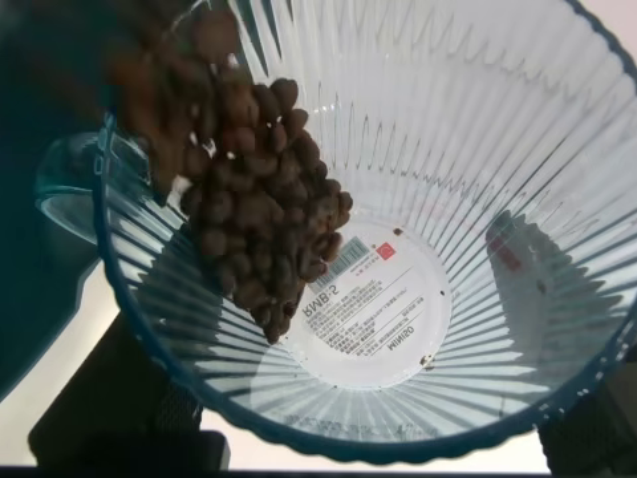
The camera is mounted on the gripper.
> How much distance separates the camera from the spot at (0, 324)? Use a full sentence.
The camera sees the spot at (0, 324) at a depth of 0.135 metres.
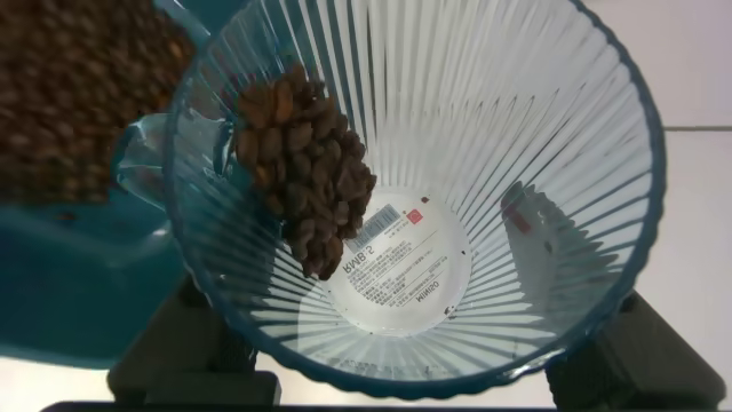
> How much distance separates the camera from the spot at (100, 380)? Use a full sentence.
The camera sees the spot at (100, 380) at a depth of 0.233 metres.
